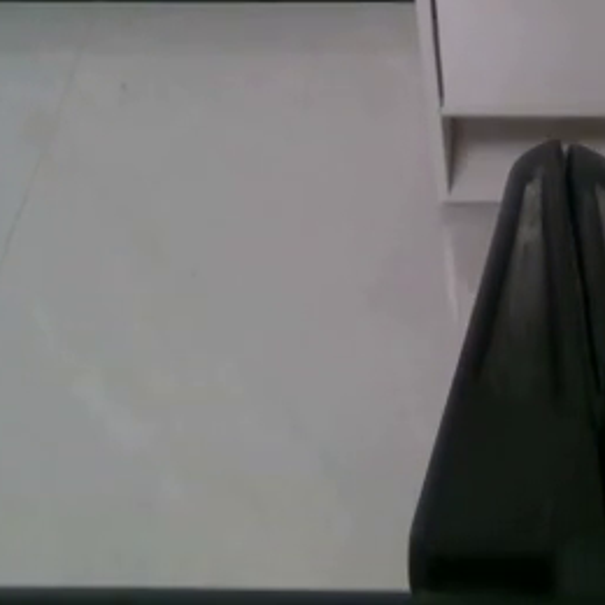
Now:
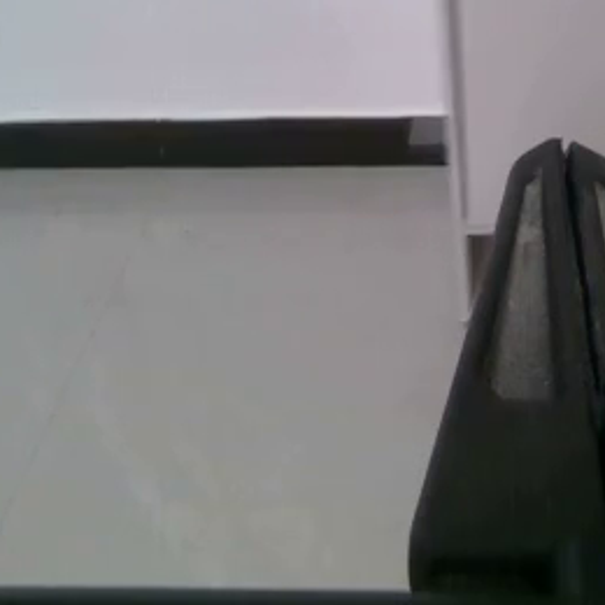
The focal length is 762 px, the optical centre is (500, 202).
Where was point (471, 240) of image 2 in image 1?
[449, 122]
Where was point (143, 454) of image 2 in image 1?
[87, 355]
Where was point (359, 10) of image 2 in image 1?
out of view
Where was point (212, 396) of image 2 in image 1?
[161, 287]
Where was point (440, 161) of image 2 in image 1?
[411, 5]
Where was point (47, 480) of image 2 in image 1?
out of view
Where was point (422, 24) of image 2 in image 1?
out of view
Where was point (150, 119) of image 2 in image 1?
out of view
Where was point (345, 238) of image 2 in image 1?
[305, 95]
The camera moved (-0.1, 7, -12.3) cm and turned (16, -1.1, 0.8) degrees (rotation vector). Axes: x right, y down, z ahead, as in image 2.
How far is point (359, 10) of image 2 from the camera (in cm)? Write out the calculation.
In image 1: out of view, so can't triangulate
Estimated depth ≈ 88.5 cm
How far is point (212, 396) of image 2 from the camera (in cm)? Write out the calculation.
In image 1: (161, 287)
Lens distortion: small
Corrected for the turn = (161, 287) rotated by (-16, 1.1, -0.8) degrees = (157, 519)
Parallax in y = 519 - 396 = 123 px
Pixels from centre = 519 - 202 = 317 px
Depth = (focal length × move down - pixels from centre × move ahead) / parallax = (762 × 7 - 317 × (-12.3)) / 123 = (5334 - (-3899.1)) / 123 = 9233.1 / 123 = 75.1 cm
